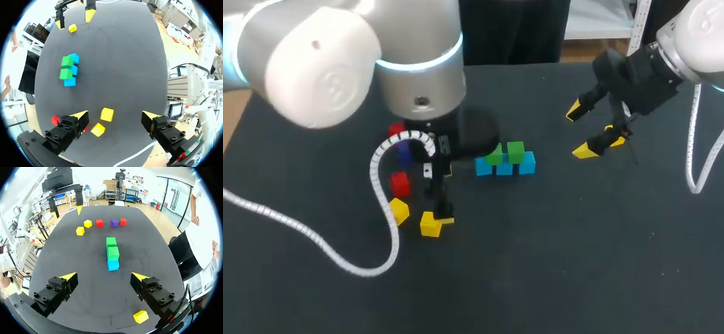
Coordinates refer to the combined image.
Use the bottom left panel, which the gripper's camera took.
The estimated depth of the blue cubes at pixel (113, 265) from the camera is 21.2cm.
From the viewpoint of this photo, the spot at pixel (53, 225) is 179.4cm away.
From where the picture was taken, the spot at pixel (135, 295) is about 17.5cm away.
